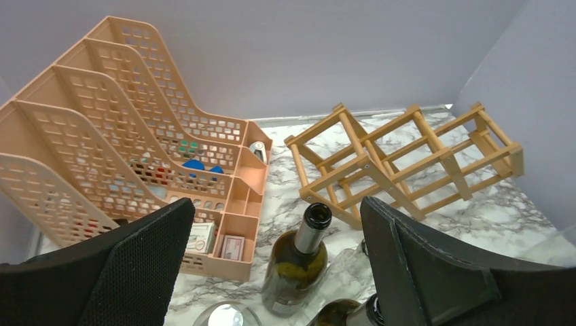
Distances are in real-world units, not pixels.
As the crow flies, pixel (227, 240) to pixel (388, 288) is 18.6 inches.
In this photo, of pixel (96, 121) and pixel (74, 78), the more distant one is pixel (96, 121).
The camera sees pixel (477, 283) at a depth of 2.4 inches.
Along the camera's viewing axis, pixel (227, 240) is 21.6 inches out.
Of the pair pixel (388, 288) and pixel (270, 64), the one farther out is pixel (270, 64).
